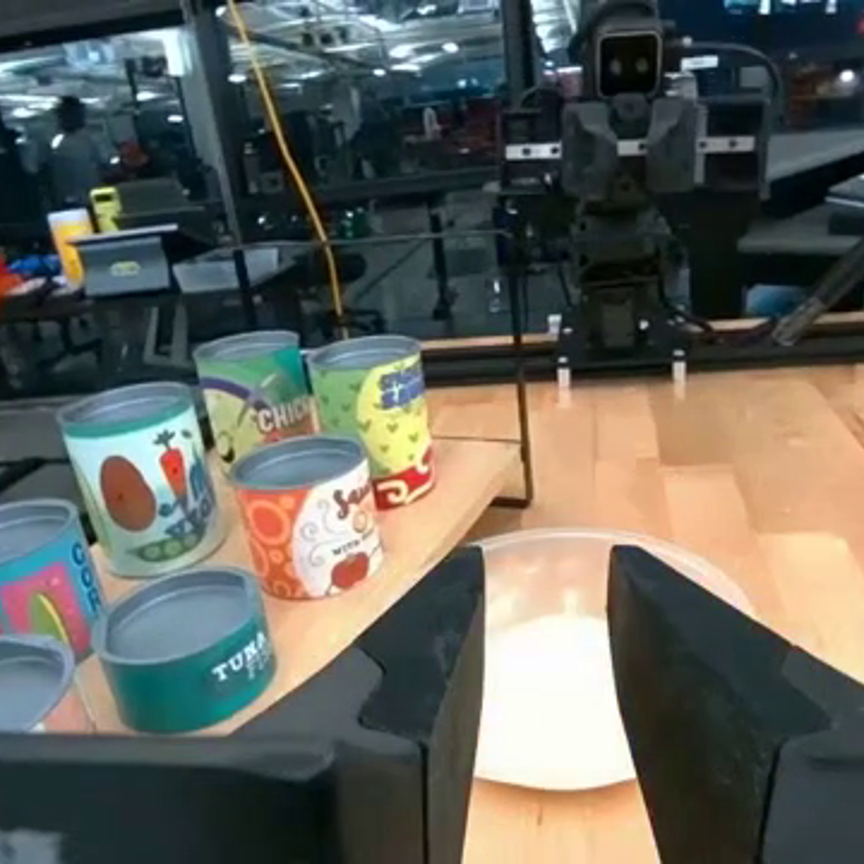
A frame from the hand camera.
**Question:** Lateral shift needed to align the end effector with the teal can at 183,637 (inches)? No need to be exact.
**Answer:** 5 in left.

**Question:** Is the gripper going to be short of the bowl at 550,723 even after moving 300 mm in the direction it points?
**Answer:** Nope.

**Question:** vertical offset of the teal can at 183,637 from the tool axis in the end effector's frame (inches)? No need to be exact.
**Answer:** 5 in down.

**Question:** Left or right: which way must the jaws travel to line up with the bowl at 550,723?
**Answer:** Right.

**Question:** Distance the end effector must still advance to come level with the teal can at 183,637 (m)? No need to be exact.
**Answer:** 0.15 m.

